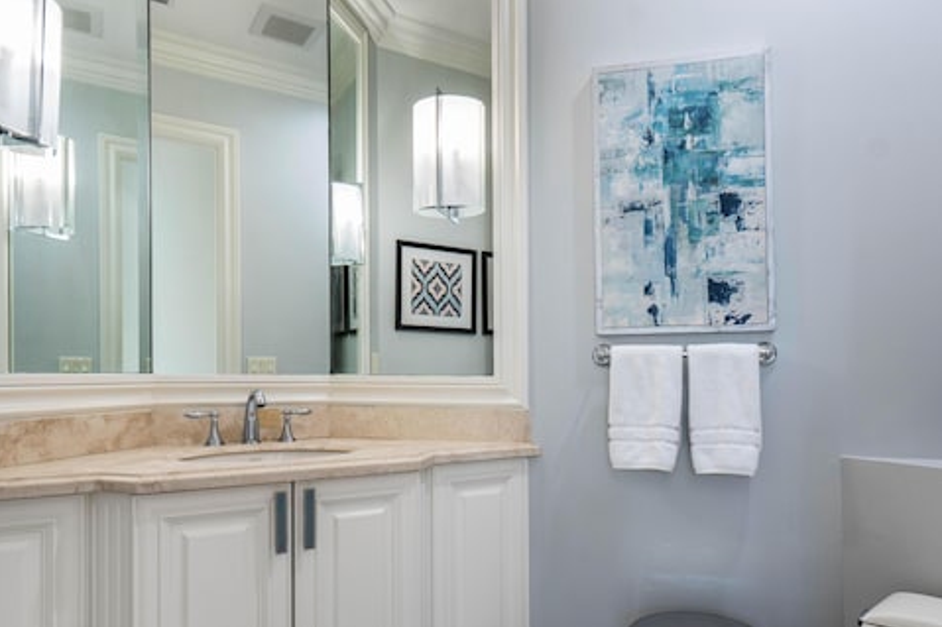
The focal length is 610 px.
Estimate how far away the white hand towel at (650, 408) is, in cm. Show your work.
Edge pixels: (647, 344), (643, 470)
True span: about 35.2 cm
Span in pixels = sqrt((647 - 643)^2 + (470 - 344)^2) = 126 px
Depth = focal length * true span / span in pixels = 610 * 35.2 / 126 = 170.4 cm
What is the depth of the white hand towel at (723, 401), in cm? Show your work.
Edge pixels: (727, 342), (728, 475)
True span: about 35.7 cm
Span in pixels = sqrt((728 - 727)^2 + (475 - 342)^2) = 133 px
Depth = focal length * true span / span in pixels = 610 * 35.7 / 133 = 163.7 cm
